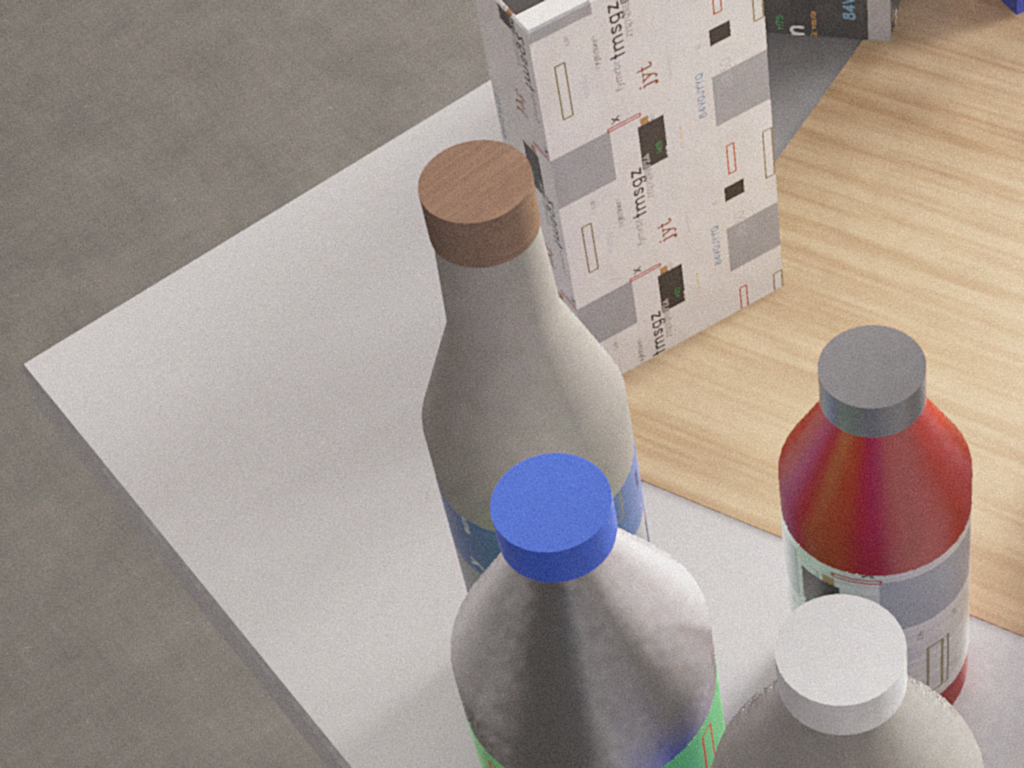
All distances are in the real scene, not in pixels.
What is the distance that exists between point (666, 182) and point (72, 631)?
0.949 meters

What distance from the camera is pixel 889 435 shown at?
2.072 ft

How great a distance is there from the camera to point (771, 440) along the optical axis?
807mm

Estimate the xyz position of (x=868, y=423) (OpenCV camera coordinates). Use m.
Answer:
(0.098, 0.011, 0.624)

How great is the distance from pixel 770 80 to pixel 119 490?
12.27 inches

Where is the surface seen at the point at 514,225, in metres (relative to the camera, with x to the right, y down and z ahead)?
(0.001, -0.041, 0.581)

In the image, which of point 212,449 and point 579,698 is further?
point 212,449

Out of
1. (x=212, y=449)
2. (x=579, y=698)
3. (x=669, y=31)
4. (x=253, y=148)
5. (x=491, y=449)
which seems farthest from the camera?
(x=253, y=148)

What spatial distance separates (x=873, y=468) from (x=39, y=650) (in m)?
1.082

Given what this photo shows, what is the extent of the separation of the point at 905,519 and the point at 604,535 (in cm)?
12.8

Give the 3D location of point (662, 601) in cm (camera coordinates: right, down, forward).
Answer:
(3.9, 5.6, 58.0)

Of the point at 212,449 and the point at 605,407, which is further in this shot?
the point at 212,449

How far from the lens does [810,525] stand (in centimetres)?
65.3

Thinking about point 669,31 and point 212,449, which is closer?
point 669,31

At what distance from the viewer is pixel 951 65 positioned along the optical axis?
0.915 meters

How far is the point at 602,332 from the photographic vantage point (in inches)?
32.01

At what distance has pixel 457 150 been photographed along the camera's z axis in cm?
59.3

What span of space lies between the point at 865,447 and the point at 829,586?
0.056 metres

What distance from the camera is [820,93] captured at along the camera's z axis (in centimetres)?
91.6

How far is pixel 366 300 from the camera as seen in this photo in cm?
87.9

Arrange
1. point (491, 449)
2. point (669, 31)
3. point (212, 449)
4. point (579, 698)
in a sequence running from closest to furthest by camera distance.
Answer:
1. point (579, 698)
2. point (491, 449)
3. point (669, 31)
4. point (212, 449)

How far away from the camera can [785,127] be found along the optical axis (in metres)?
0.907

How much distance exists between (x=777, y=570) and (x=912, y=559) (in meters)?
0.124
